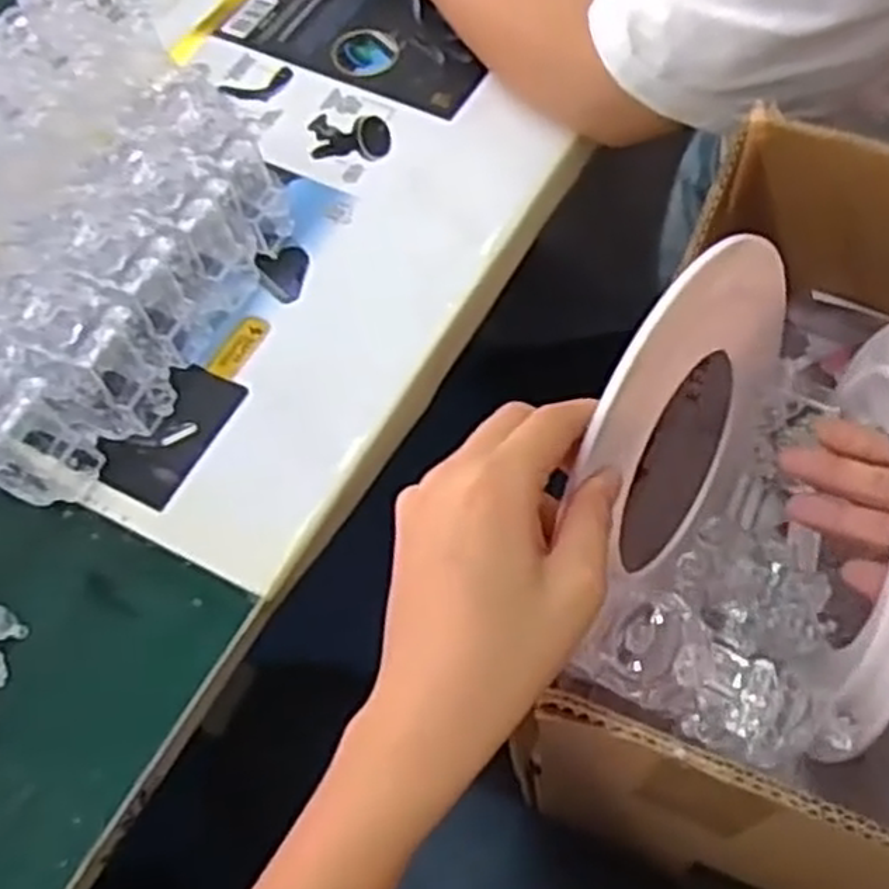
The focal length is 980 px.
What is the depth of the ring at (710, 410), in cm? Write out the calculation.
Endpoints: (785, 271), (582, 649)
Physical size: about 17.6 cm
Apparent size = sqrt((785 - 582)^2 + (649 - 271)^2) = 429 px
Depth = focal length * physical size / apparent size = 980 * 17.6 / 429 = 40.2 cm
